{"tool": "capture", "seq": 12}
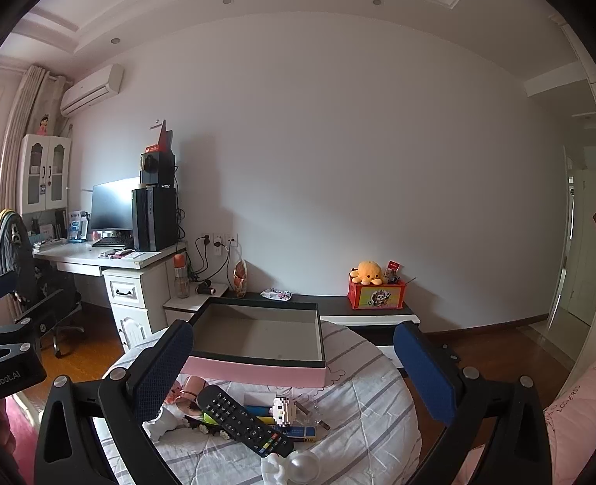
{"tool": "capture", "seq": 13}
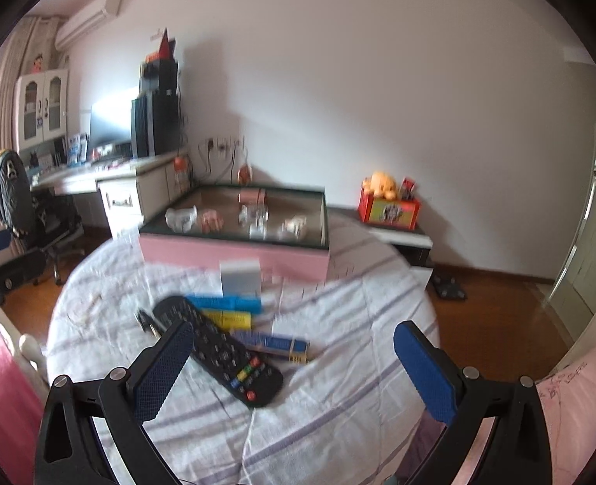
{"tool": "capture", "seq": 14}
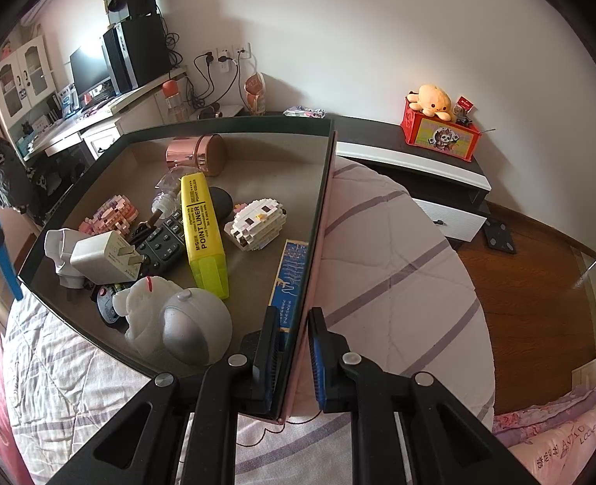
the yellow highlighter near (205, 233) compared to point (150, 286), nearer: Point (150, 286)
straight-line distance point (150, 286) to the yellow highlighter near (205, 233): 0.06 metres
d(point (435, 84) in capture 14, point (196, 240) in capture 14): 1.17 metres
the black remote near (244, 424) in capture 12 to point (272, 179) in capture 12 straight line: 1.35 metres
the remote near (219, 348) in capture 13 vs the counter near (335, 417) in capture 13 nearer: The counter
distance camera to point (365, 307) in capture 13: 0.27 metres
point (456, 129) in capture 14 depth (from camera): 0.74 metres
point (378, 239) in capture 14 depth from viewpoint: 0.18 metres
